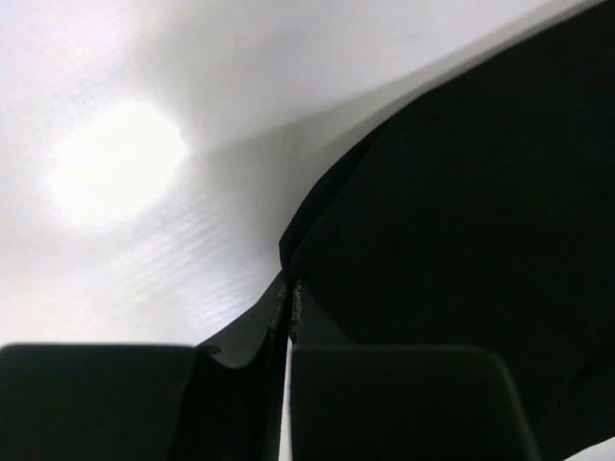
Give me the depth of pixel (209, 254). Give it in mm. Looks like 192 millimetres.
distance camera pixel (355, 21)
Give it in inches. Roughly 6.3 inches.
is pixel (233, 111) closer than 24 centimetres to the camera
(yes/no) Yes.
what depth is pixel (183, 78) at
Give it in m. It's 0.157 metres away.
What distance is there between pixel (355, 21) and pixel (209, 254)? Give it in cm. Looks like 12.8 centimetres.
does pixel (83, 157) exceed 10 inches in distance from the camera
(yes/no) No.
